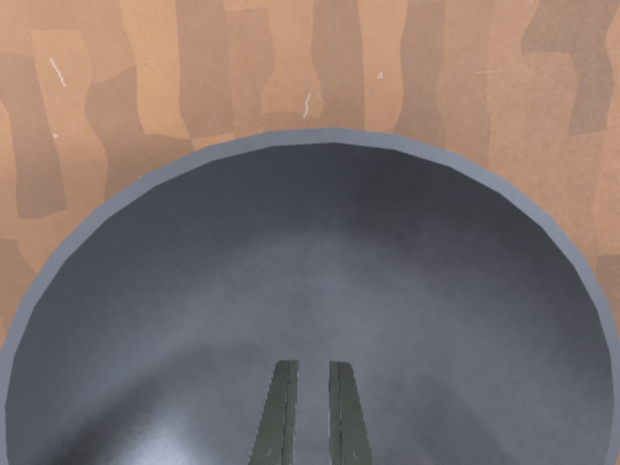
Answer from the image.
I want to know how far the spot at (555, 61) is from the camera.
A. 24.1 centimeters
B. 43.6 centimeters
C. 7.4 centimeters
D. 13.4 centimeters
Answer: D
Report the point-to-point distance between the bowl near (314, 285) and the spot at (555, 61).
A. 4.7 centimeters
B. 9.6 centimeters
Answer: B
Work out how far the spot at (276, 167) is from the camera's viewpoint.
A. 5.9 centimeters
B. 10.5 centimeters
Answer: B
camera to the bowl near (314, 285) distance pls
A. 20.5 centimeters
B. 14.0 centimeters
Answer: B
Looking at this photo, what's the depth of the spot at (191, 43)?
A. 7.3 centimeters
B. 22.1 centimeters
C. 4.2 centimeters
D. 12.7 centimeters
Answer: D
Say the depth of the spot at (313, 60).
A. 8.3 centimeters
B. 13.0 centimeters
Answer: B
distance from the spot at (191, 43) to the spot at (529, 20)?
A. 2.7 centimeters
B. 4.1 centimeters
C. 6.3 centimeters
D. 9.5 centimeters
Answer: D
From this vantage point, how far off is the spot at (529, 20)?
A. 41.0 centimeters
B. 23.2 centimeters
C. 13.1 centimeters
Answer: C
